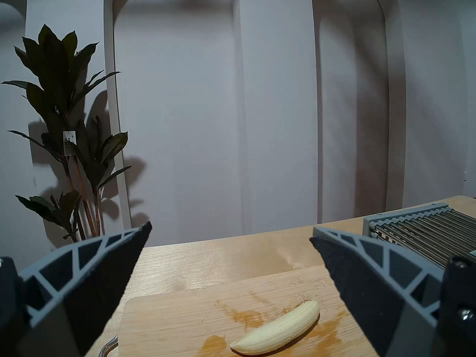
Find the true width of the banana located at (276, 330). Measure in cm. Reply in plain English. Edge to edge, the banana located at (276, 330) spans 3.2 centimeters.
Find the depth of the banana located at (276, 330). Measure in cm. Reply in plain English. Measured from the camera, the banana located at (276, 330) is 25.8 centimeters away.
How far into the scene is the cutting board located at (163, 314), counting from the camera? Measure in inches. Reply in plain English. Seen from the camera, the cutting board located at (163, 314) lies at a depth of 12.7 inches.
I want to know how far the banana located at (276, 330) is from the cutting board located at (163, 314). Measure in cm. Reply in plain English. Measured point to point, the banana located at (276, 330) and the cutting board located at (163, 314) are 16.5 centimeters apart.
